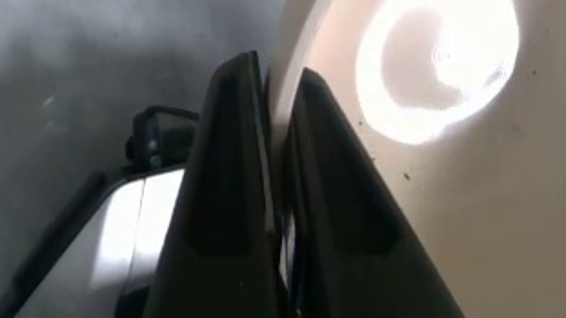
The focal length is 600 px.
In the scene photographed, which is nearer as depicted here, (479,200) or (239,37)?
(479,200)

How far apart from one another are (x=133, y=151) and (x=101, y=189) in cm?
7.0

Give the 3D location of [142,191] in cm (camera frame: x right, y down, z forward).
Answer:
(-12.4, 2.8, 51.3)

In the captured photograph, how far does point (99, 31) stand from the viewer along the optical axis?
0.693m

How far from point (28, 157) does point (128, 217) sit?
241mm

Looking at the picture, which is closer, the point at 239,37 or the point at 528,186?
the point at 528,186

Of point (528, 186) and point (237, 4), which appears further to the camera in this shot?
point (237, 4)

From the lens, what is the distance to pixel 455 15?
15.4 cm

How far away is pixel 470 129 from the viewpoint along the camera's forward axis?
16.9 cm

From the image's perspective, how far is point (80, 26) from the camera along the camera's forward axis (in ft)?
2.234

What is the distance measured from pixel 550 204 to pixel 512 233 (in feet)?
0.048

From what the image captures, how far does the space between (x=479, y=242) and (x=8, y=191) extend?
630mm

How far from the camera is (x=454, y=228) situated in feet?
0.551

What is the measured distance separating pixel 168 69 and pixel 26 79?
0.176 metres

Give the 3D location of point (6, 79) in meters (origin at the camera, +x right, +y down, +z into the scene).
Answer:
(-0.321, -0.092, 0.648)

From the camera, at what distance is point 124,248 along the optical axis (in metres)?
0.515

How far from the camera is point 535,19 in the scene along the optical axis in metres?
0.163

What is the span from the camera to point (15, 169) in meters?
0.672

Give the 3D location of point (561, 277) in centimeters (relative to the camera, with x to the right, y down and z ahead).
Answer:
(7.1, 3.0, 16.4)

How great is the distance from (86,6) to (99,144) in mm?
170

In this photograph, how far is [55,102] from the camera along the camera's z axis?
68.0cm
